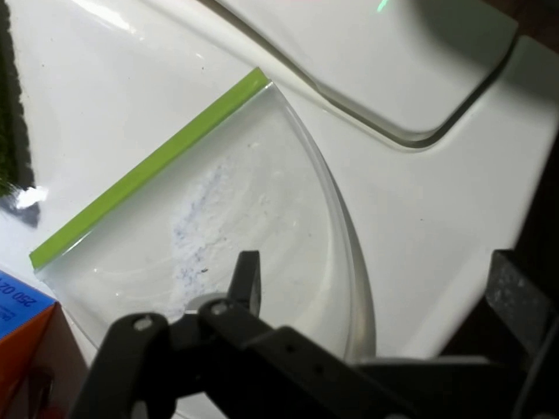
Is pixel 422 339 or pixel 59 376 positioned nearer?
pixel 422 339

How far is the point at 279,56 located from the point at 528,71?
0.184 m

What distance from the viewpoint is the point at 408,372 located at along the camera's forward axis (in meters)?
0.090

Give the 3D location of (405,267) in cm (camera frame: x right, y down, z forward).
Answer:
(8.2, 3.8, 27.6)

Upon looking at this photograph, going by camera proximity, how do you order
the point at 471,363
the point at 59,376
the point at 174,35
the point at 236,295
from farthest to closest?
the point at 59,376 → the point at 174,35 → the point at 236,295 → the point at 471,363

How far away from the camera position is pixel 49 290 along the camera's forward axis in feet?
1.005

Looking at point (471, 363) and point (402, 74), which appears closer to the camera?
point (471, 363)

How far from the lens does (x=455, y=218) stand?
270 mm

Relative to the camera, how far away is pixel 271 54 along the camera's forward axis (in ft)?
0.884

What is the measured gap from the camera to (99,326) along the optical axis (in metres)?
0.310

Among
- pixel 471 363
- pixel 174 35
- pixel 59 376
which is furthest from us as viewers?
pixel 59 376

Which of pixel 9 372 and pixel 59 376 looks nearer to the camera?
pixel 9 372

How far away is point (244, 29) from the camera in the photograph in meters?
0.269

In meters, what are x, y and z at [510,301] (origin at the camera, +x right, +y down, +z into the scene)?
(0.079, 0.031, 0.143)

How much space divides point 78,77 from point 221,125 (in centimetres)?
9.4

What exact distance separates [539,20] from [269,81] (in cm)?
25.2

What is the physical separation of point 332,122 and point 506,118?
4.95 inches

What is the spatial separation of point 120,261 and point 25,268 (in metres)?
0.067

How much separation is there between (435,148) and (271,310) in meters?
0.154

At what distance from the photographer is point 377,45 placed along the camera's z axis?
281 millimetres

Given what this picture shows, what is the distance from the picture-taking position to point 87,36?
26.8cm

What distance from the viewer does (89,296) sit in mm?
306

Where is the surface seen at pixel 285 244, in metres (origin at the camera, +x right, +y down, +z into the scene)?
(0.004, 0.023, 0.281)
